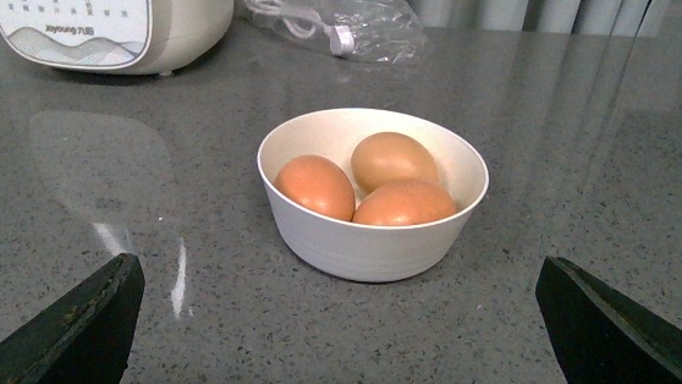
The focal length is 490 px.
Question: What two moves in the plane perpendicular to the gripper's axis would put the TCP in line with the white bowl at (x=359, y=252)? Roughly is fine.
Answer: Right 2 cm / down 8 cm.

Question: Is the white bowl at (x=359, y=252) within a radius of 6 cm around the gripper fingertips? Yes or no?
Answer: no

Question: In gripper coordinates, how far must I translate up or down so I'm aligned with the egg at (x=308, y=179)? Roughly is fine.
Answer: Down 6 cm.

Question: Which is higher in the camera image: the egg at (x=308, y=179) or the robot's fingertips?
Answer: The egg at (x=308, y=179).

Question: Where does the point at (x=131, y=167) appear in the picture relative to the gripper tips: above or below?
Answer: Above.

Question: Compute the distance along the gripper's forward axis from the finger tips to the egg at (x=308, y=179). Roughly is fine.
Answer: Approximately 13 cm.

